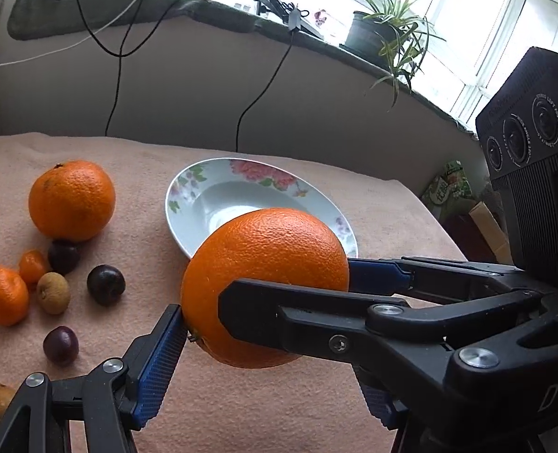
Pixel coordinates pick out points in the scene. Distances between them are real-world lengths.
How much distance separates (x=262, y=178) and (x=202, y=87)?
23.5 cm

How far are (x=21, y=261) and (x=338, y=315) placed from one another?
200mm

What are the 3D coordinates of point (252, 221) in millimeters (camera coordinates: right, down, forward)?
(-10, -2, 104)

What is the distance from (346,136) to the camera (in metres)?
0.603

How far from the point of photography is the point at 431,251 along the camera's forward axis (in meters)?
0.391

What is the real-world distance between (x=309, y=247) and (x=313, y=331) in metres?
0.040

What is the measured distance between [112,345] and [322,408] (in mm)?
141

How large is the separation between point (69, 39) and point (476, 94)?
228.7 centimetres

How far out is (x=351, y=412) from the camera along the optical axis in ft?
0.540

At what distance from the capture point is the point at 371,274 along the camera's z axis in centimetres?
13.7

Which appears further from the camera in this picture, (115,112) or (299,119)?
(299,119)

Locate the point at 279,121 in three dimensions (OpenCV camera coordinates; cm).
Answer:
(0.1, -19.8, 51.8)

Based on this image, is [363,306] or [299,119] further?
[299,119]

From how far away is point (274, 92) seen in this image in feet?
1.552

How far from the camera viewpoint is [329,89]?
506 millimetres

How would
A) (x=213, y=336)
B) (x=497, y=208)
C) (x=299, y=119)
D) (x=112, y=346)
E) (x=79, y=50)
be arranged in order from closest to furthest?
1. (x=213, y=336)
2. (x=112, y=346)
3. (x=79, y=50)
4. (x=299, y=119)
5. (x=497, y=208)

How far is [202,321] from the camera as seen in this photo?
0.092 m

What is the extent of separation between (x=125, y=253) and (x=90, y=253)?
0.094 feet

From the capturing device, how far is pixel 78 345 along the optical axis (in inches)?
4.84

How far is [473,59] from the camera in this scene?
1.390 m

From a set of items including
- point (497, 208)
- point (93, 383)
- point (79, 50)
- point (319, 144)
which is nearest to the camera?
point (93, 383)

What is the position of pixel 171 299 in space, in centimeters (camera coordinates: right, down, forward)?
(-7.5, 5.1, 18.7)

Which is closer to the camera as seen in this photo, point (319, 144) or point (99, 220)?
point (99, 220)
